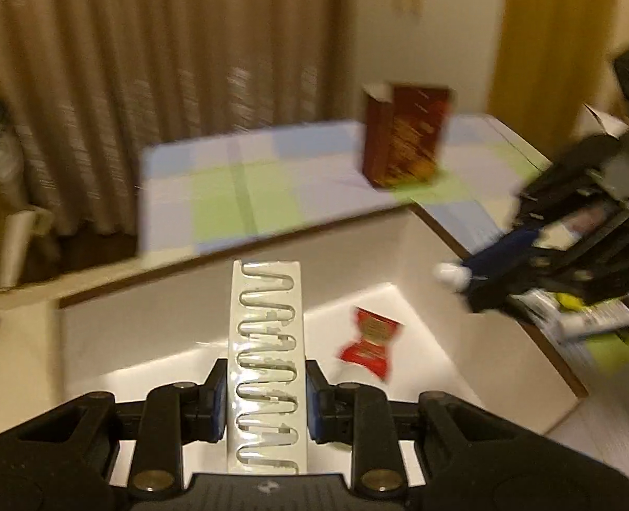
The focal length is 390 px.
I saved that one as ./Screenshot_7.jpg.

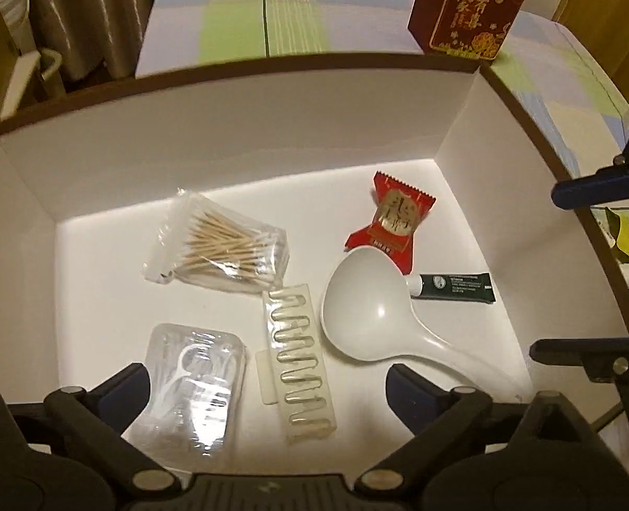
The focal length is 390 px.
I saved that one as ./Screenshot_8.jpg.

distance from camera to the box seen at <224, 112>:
0.225 metres
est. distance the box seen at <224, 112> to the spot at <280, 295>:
0.124 metres
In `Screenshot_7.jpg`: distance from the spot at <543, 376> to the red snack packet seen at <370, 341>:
0.159 metres
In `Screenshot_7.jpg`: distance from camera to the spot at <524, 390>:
0.269 metres
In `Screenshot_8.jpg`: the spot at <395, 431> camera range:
0.228 metres
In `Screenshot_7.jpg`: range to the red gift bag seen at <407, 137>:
0.513 metres
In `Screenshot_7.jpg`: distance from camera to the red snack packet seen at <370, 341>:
0.349 metres
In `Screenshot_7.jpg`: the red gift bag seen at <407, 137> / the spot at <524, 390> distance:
0.364 metres
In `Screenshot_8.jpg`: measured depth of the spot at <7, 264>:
0.170 metres
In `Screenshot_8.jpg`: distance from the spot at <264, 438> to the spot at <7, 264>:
0.185 metres
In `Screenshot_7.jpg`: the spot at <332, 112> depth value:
1.614 metres
